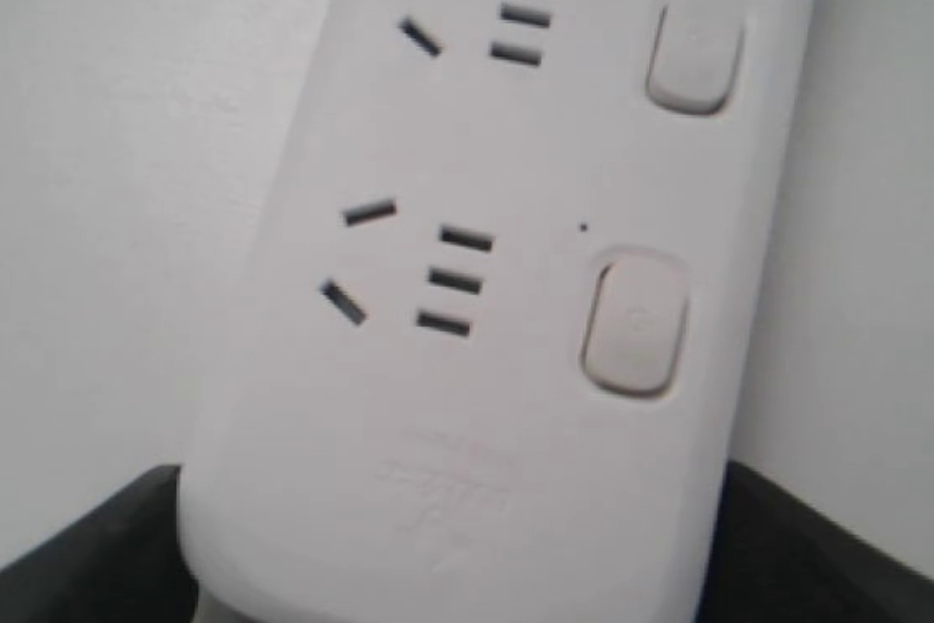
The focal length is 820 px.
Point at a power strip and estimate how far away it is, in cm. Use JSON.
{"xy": [493, 393], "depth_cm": 10.8}
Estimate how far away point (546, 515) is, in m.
0.104
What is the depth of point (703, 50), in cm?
12.0
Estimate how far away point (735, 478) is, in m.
0.110
